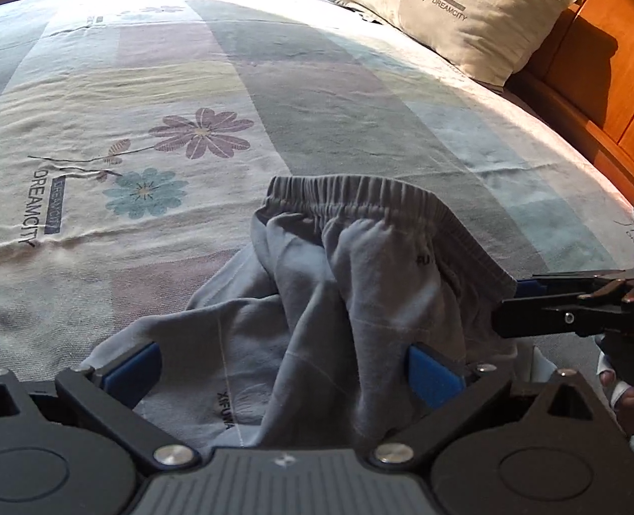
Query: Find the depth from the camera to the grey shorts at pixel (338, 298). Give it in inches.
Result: 6.4
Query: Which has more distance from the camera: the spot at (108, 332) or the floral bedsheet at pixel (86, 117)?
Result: floral bedsheet at pixel (86, 117)
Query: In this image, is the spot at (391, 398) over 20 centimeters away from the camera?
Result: no
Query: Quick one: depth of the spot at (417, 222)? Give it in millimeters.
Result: 167
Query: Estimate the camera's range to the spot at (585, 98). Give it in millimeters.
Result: 658
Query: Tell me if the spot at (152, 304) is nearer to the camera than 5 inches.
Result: no
